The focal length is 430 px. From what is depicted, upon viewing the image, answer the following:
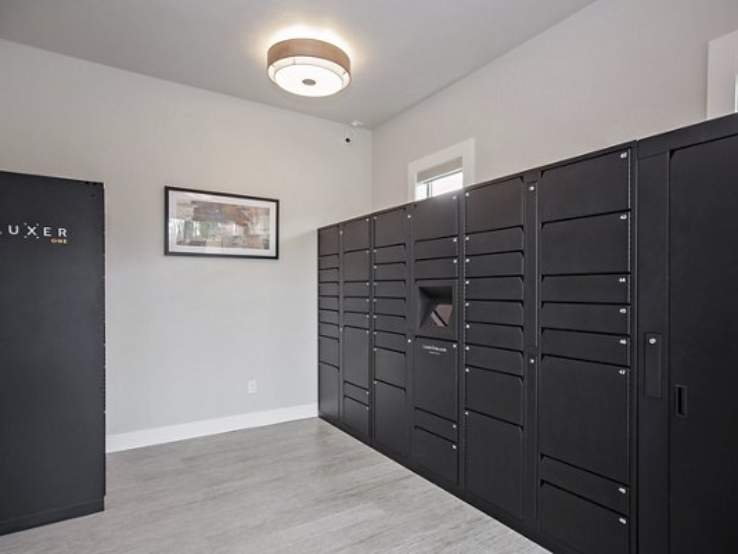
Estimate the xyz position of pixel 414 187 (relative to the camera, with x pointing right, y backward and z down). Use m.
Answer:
(0.44, -4.04, -0.84)

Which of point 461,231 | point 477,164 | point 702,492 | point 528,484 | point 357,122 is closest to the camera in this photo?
point 702,492

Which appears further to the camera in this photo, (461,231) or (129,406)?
(129,406)

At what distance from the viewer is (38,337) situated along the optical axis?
7.75 ft

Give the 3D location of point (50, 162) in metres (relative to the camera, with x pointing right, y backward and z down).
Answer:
(-2.33, -3.19, -0.84)

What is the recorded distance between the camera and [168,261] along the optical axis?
3.61 m

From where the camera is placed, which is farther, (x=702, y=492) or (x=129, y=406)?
(x=129, y=406)

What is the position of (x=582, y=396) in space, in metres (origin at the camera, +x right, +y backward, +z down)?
(0.96, -1.90, 0.54)

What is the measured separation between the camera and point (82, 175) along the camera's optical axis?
3302 millimetres

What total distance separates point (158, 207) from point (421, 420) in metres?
2.69

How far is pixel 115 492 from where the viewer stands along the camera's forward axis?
9.02ft

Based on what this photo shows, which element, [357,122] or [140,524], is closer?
[140,524]

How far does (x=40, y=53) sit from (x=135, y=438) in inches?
116

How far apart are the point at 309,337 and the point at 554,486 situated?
9.03 feet

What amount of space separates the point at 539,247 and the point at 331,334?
2.44 m

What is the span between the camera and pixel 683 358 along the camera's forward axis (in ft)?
5.15

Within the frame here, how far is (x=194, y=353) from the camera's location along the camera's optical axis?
3.71m

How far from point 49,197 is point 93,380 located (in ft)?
3.42

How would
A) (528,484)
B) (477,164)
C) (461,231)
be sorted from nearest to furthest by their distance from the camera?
(528,484), (461,231), (477,164)

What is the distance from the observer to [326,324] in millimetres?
4223

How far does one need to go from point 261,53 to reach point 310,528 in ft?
10.1

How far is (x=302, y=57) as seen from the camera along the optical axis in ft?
9.05

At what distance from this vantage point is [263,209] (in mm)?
4024
